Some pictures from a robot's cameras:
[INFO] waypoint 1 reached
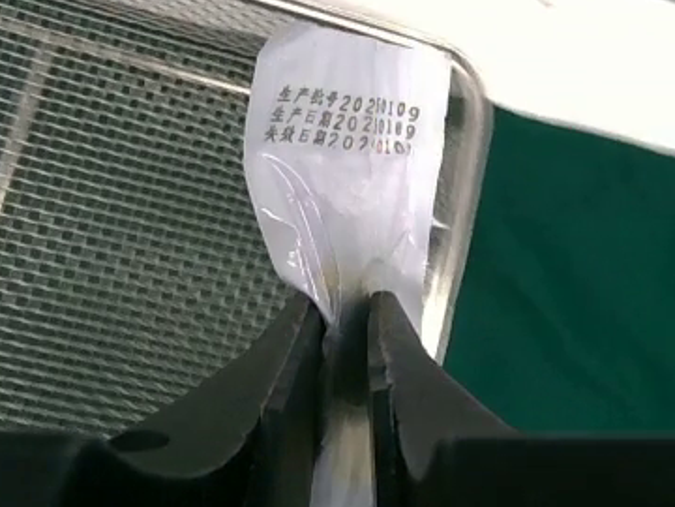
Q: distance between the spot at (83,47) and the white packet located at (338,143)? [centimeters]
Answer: 22.1 cm
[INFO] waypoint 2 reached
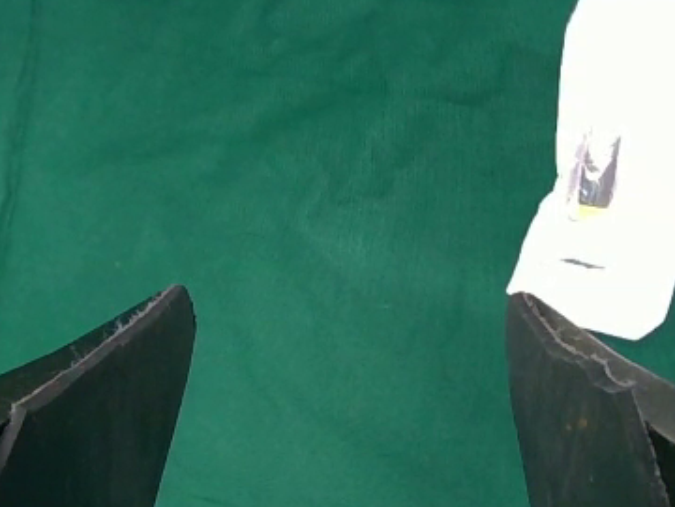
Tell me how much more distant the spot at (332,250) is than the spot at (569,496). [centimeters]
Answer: 18.5 cm
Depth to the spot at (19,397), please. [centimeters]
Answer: 9.2 cm
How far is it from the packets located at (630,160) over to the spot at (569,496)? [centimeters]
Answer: 15.7 cm
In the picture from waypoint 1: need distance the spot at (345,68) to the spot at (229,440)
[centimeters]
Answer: 8.5 cm
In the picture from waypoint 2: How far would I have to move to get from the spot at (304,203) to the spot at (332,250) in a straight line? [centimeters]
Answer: 2.2 cm
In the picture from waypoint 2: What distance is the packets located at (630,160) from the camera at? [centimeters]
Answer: 23.1 cm
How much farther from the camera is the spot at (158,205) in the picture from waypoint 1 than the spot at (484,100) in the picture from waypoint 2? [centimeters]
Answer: 6.2 cm
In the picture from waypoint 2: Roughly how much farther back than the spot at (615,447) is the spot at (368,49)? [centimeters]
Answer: 19.2 cm
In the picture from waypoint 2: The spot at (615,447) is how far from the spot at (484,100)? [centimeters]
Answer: 19.2 cm
